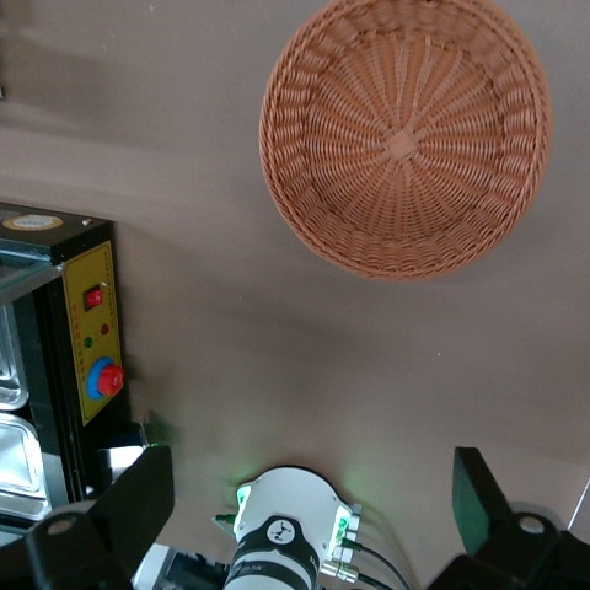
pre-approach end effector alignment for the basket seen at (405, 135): Right: 72mm and up: 172mm
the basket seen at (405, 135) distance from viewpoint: 525mm
